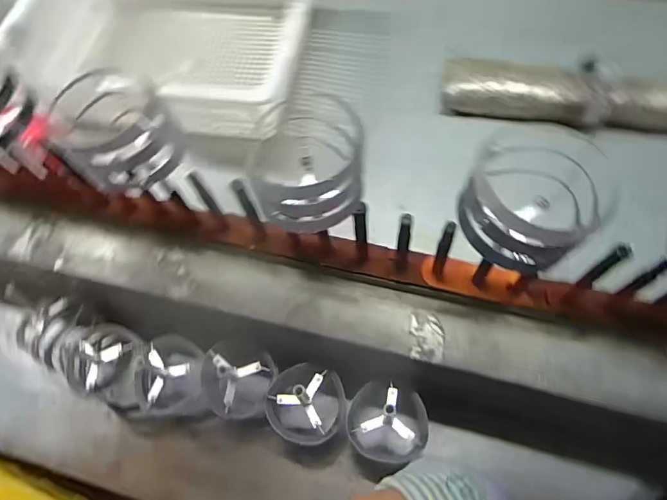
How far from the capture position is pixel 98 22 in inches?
33.76

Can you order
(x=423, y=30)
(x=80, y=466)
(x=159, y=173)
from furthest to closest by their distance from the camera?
(x=423, y=30) > (x=80, y=466) > (x=159, y=173)

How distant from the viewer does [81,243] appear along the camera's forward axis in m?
0.716

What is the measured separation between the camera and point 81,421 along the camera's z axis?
0.759 m

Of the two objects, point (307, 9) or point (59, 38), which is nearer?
point (307, 9)

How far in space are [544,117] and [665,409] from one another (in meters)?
0.436

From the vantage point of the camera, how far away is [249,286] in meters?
0.669

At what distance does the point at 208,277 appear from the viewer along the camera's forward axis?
0.675 metres

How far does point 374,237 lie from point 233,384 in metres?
0.307

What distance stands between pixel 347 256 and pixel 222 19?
0.544m

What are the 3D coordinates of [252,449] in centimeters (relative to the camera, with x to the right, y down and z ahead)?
(-12.2, 30.1, 69.2)

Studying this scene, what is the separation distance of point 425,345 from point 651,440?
43.8 cm

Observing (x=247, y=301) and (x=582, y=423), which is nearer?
(x=247, y=301)

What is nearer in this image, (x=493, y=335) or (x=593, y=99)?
(x=493, y=335)

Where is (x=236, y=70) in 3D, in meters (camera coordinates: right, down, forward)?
(-0.176, -0.327, 0.837)

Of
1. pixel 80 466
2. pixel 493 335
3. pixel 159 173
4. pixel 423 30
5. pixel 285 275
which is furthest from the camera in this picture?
pixel 423 30

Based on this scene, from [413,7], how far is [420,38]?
6.5 centimetres

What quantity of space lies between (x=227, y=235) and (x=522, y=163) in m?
0.428

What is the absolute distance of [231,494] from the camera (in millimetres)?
663

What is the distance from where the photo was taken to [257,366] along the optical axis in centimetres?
68.7

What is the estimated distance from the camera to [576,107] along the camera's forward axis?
69.5 cm

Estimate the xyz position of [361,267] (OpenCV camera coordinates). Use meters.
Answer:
(0.039, 0.025, 0.641)

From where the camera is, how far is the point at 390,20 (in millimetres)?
883
